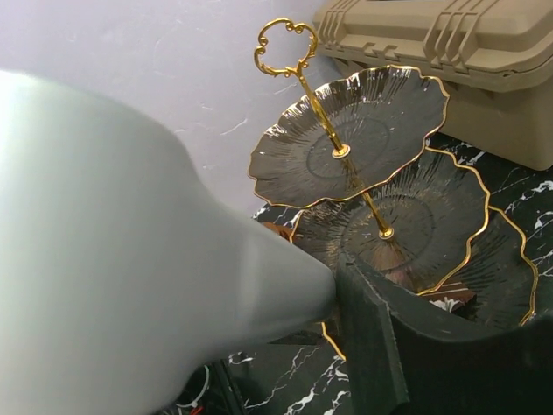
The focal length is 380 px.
Question: Tell me the distance from the viewpoint to the point at (413, 279).
1) 548 mm 2) 326 mm 3) 115 mm 4) 194 mm
Answer: 2

Question: Quick one: depth of the point at (347, 238)?
1) 846 mm 2) 204 mm 3) 416 mm 4) 1722 mm
Answer: 3

Question: camera to the point at (385, 101) distance pls
1) 90 mm 2) 170 mm 3) 322 mm 4) 609 mm
Answer: 3

Question: Checking: how far is the point at (451, 114) from my camera right now?
1) 147 mm 2) 279 mm 3) 78 mm 4) 530 mm
Answer: 4

